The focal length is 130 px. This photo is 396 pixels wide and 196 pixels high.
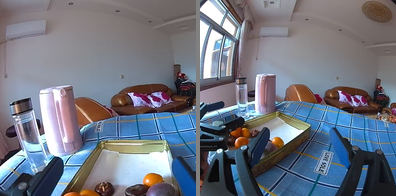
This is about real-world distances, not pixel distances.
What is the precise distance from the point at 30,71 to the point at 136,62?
2.554 meters

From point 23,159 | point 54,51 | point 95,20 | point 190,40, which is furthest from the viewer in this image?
point 190,40

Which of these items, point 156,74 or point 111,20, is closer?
point 111,20

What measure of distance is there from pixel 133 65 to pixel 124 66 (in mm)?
302

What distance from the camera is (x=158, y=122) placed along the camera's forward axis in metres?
0.475

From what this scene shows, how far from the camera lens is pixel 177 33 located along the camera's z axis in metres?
3.699

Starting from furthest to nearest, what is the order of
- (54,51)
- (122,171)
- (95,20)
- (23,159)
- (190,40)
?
(190,40)
(95,20)
(54,51)
(23,159)
(122,171)

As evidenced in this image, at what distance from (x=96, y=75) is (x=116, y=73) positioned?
517 millimetres

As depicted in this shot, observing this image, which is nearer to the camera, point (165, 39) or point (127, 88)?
point (127, 88)

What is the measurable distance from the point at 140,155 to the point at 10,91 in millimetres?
2432

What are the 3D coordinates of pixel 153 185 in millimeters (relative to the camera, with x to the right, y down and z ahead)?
(86, 139, 161)

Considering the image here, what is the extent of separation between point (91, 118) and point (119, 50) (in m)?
2.297

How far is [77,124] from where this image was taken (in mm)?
462

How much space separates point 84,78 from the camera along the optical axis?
2.679m

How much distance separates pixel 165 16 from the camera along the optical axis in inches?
113.19

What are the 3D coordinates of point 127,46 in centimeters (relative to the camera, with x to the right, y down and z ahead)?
(70.9, -134.4, 314.8)

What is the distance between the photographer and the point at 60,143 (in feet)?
1.326

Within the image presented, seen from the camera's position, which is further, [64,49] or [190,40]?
[190,40]

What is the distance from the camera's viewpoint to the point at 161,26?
346.1cm

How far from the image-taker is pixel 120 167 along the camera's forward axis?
0.963 feet

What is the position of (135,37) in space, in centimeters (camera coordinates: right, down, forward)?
(96.5, -171.5, 326.3)

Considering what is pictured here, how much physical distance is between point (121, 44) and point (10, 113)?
2.860 meters

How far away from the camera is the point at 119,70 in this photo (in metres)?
3.052
